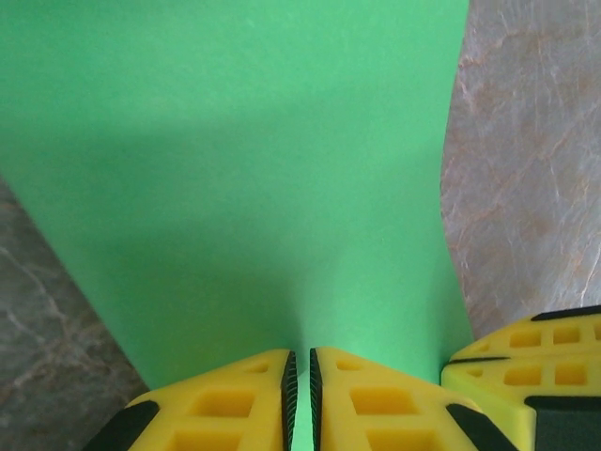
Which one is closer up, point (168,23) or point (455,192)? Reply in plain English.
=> Between point (455,192) and point (168,23), the nearer to the camera turns out to be point (168,23).
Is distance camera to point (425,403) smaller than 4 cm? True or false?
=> False
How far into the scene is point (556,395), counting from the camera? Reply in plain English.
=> In this image, the depth of point (556,395) is roughly 10.0 cm.
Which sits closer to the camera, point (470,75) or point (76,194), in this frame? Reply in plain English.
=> In this photo, of point (470,75) and point (76,194), the one closer to the camera is point (76,194).
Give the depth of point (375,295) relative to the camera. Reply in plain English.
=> Along the camera's viewing axis, point (375,295) is 10.9 cm out.
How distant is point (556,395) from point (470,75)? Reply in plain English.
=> The Euclidean distance from point (470,75) to point (556,395) measures 9.9 cm.
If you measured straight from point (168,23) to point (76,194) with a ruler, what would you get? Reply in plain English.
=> The distance of point (168,23) from point (76,194) is about 3.5 cm.
